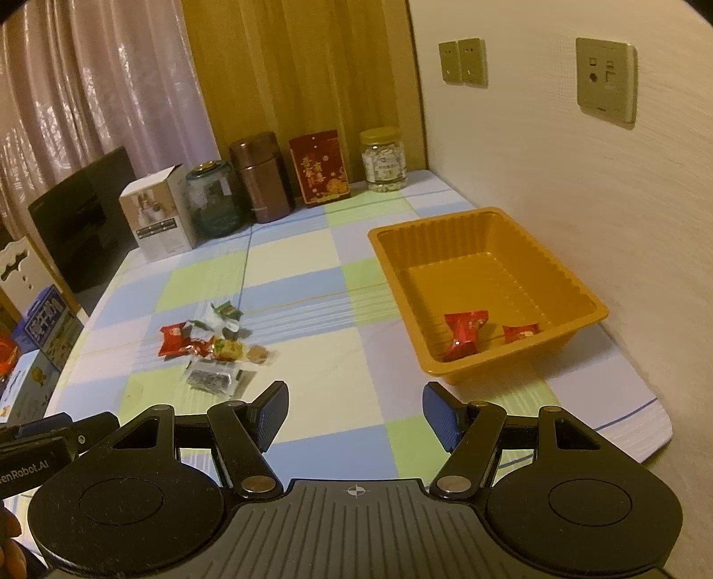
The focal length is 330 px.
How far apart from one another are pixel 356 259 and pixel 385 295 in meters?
0.109

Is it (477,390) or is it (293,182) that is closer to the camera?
(477,390)

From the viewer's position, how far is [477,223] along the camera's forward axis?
1.565 feet

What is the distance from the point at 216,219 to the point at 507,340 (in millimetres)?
635

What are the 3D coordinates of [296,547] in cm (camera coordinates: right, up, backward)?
(-0.9, -3.7, -4.2)

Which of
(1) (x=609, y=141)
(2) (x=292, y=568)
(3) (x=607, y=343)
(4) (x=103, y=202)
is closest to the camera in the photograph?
(2) (x=292, y=568)

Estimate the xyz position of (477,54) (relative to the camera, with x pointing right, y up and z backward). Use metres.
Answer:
(0.200, 0.417, -0.401)

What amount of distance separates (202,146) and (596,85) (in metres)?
1.610

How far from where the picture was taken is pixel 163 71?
3.516 feet

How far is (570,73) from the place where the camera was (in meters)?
0.252

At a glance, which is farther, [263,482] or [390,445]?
[390,445]

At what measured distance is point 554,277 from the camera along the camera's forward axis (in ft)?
1.163

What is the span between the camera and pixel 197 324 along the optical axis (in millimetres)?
480

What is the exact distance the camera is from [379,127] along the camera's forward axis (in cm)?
73.1

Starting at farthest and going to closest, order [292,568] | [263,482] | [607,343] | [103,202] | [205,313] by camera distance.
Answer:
[103,202] → [205,313] → [607,343] → [263,482] → [292,568]

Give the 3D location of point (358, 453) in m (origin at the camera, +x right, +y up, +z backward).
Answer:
(0.002, -0.136, -0.294)

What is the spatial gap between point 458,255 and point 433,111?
0.413m

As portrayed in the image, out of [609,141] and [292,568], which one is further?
[609,141]

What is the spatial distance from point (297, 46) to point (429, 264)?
0.578 metres

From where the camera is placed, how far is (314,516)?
0.160 feet

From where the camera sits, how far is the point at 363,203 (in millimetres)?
709

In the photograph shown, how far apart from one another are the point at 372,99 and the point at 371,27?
189 mm

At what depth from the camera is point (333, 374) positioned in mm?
372
